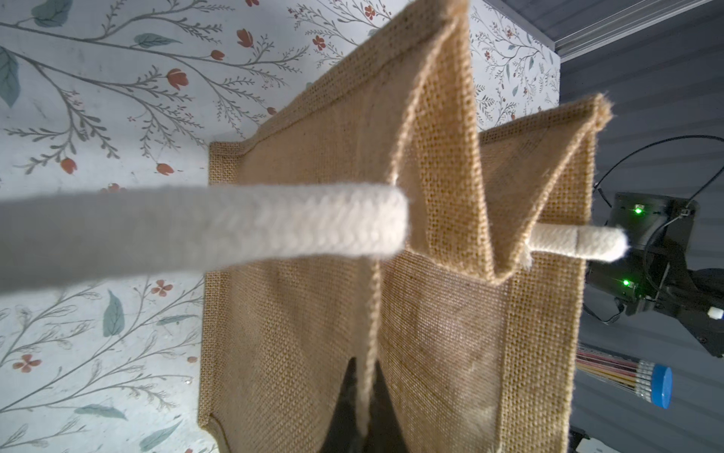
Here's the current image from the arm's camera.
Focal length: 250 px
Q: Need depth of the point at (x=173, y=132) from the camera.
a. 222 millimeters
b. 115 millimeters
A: a. 222 millimeters
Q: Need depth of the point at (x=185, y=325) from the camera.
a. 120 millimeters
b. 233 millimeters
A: b. 233 millimeters
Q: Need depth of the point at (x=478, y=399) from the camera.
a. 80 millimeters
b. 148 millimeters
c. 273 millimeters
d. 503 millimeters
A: b. 148 millimeters
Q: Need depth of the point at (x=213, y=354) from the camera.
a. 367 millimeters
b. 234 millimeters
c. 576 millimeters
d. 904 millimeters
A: b. 234 millimeters
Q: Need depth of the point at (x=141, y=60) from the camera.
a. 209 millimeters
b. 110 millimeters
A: a. 209 millimeters
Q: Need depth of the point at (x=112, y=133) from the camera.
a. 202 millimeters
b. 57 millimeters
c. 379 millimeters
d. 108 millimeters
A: a. 202 millimeters
